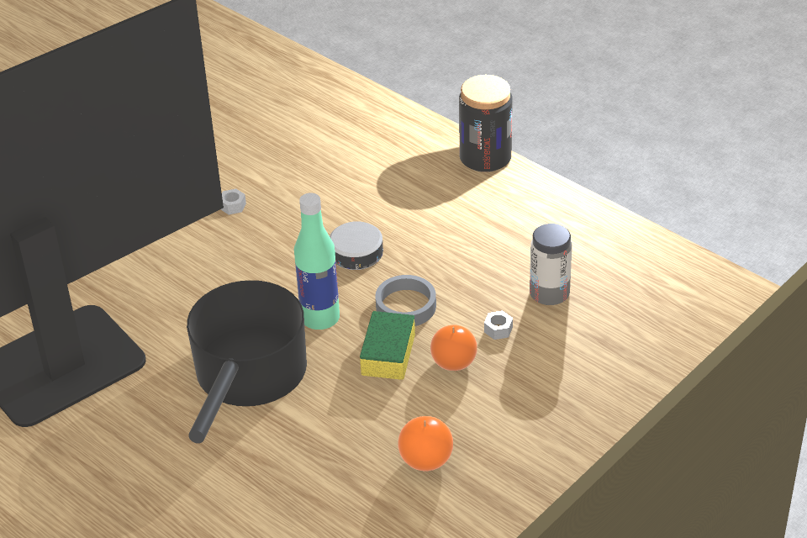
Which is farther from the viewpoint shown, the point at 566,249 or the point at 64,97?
the point at 566,249

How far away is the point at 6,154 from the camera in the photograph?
223.6cm

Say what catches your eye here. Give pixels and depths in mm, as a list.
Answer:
- pot (244, 335): 2542 mm
- jar (551, 264): 2513 mm

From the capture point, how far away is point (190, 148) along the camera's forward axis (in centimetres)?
243.9

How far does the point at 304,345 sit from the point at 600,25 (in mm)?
1994

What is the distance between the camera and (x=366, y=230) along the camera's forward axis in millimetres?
2668

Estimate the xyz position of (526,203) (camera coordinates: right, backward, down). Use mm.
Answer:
(202, -2760, -107)

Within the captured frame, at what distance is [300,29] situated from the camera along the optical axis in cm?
423.7

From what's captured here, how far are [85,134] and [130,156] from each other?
0.301ft

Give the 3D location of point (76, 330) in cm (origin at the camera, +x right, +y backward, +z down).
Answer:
(-47.6, -245.2, 9.0)

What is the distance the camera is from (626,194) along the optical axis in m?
3.711

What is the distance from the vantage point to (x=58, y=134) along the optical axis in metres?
2.273

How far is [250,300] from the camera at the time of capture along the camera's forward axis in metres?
2.521

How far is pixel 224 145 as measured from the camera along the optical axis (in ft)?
9.524

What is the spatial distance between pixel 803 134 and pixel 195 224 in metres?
1.687

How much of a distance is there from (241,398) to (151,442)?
0.142 metres

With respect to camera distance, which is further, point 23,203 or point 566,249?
point 566,249

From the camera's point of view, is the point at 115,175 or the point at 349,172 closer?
the point at 115,175
